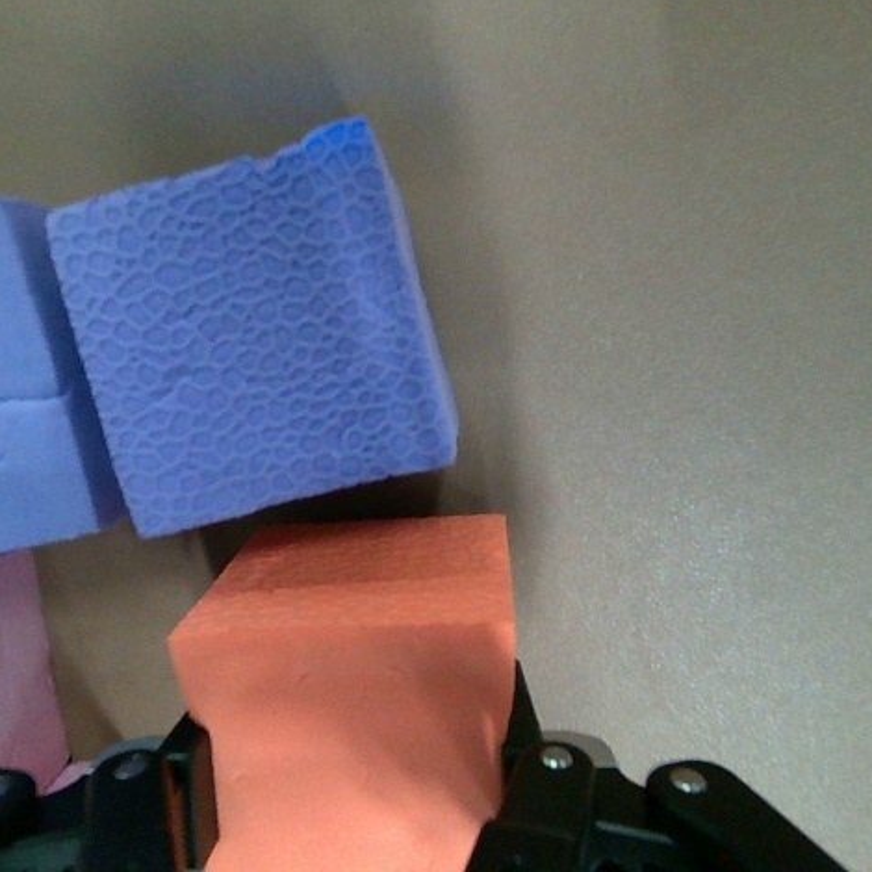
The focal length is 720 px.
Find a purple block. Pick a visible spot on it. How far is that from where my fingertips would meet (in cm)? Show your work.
Where the fingertips would meet: pixel (369, 691), depth ≈ 16.4 cm
Purple block: pixel (245, 297), depth ≈ 11.9 cm
Ahead = object depth - fingertip depth = 11.9 - 16.4 = -4.5 cm
Right of the fingertips ≈ -1.7 cm
Down from the fingertips ≈ -8.2 cm
Distance = sqrt(ahead^2 + right^2 + down^2) = sqrt((-4.5)^2 + (-1.7)^2 + (-8.2)^2) = 9.5 cm
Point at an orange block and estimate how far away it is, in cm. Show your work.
Position in the image: (344, 663)
Edge pixels: (188, 704), (513, 691)
Apparent span = sqrt((513 - 188)^2 + (704 - 691)^2) = 325 px
True span ≈ 5.4 cm
Depth = focal length * true span / apparent span = 720 * 5.4 / 325 = 12.0 cm
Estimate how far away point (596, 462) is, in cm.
17.9
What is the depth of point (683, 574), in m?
0.18
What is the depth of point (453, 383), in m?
0.18
